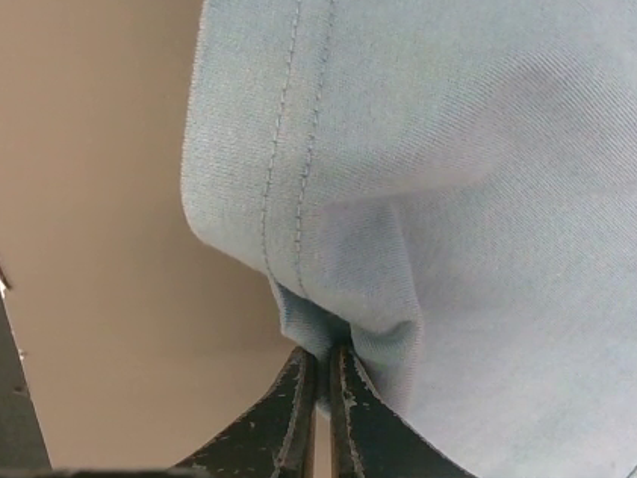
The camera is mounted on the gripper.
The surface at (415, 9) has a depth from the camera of 4.9 in.
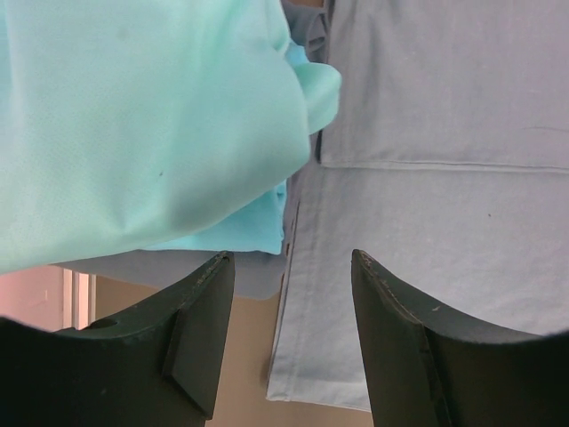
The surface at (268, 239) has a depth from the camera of 7.6 in.
